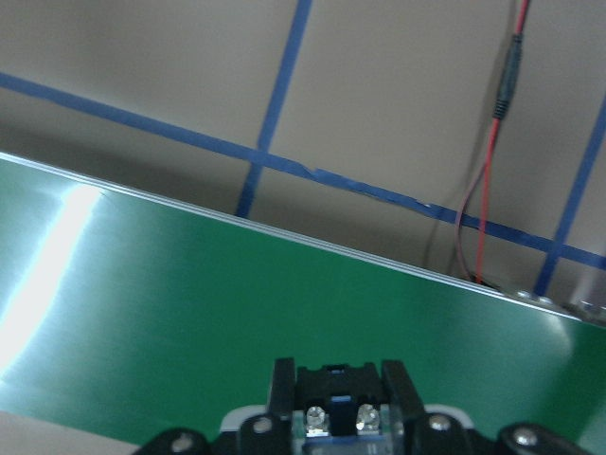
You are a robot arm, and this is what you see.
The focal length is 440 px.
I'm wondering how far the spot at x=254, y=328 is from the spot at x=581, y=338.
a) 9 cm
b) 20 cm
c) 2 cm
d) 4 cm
b)
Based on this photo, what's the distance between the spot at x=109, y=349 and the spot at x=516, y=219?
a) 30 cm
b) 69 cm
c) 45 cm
a)
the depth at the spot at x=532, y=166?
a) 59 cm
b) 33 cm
b)
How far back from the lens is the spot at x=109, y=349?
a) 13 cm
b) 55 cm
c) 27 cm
c)
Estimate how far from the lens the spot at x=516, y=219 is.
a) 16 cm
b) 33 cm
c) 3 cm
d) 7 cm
b)
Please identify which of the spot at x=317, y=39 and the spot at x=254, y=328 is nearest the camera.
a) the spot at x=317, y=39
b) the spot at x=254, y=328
b)
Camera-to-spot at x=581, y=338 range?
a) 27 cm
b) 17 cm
a)
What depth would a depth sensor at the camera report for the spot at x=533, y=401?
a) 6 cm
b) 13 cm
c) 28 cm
c)
